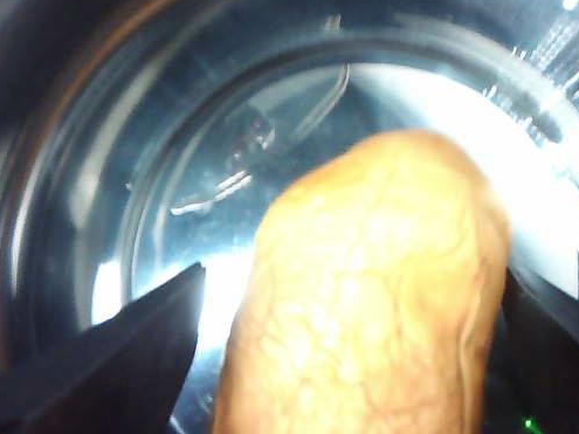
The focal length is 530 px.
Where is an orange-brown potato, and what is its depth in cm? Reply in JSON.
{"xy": [363, 325], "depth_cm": 8.1}
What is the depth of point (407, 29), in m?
0.149
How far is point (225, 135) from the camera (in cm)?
16.1
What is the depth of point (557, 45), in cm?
13.5
